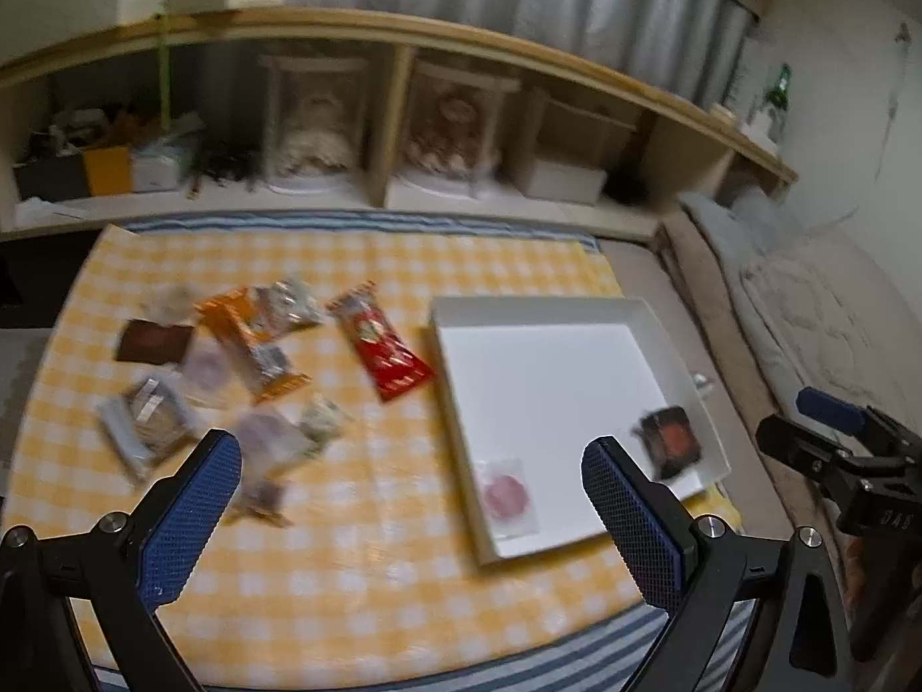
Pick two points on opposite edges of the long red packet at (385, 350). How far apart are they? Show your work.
Physical size ≈ 12.8 cm
Edges: (349, 291), (410, 391)
Size in pixels = √((410 - 349)² + (391 - 291)²) = 117 px
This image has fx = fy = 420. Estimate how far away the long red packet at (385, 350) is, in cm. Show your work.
Distance from the camera = focal length · physical size / size in pixels = 420 · 12.8 / 117 = 45.9 cm
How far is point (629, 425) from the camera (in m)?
0.441
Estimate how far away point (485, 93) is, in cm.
58.5
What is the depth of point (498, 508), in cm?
35.2
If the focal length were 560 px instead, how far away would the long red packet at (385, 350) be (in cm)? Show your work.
Distance from the camera = focal length · physical size / size in pixels = 560 · 12.8 / 117 = 61.3 cm
